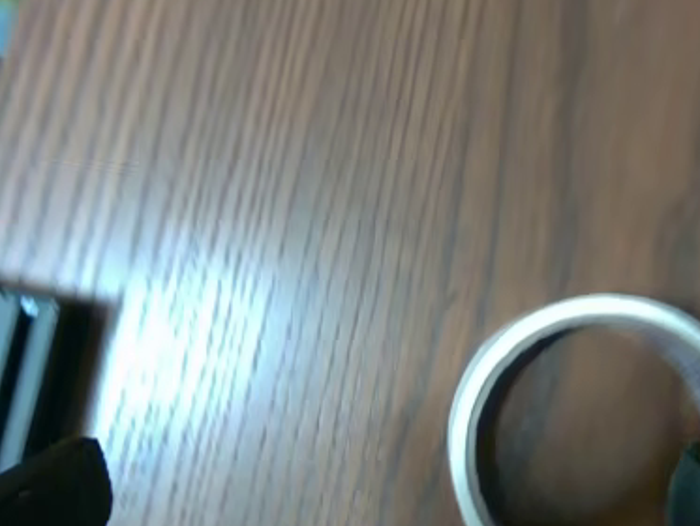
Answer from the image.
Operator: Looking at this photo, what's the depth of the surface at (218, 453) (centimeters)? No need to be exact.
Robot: 21 centimeters
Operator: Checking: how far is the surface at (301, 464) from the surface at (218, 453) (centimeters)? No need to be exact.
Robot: 3 centimeters
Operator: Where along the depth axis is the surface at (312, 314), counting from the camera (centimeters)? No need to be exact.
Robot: 21 centimeters
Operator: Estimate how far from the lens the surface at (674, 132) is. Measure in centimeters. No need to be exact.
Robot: 20 centimeters
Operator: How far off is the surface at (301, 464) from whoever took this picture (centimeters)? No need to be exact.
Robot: 20 centimeters
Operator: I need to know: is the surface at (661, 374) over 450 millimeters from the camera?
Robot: No
